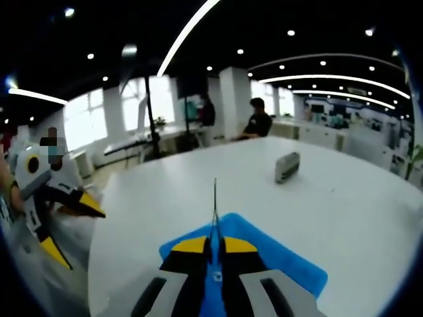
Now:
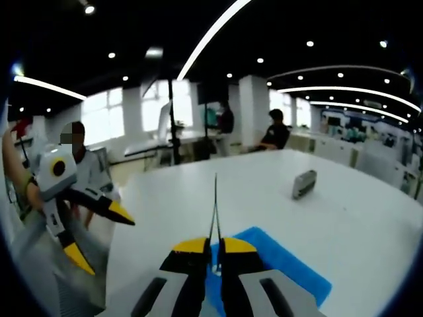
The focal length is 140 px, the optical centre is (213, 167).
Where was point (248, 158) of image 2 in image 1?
[230, 147]
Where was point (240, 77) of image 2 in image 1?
[220, 70]
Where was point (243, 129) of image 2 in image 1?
[225, 122]
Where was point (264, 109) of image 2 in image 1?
[246, 100]
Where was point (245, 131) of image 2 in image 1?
[228, 123]
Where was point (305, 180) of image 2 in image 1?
[288, 163]
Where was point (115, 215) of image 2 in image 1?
[87, 208]
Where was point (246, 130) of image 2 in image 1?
[228, 122]
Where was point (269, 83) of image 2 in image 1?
[250, 74]
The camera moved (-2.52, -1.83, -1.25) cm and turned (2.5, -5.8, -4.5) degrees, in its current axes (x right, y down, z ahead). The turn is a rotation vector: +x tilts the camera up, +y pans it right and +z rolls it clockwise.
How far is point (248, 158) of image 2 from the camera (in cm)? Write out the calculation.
Match in image 1: (230, 147)
Lens distortion: small
With the camera's turn undone = (230, 147) rotated by (-2.5, 5.8, 4.5) degrees = (246, 155)
Disparity in y = 155 - 158 = -3 px, too small to triangulate
Depth ≈ 78.8 cm
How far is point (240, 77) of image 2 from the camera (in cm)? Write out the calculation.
Match in image 1: (220, 70)
Lens distortion: too large to triangulate
Depth ≈ 354.3 cm
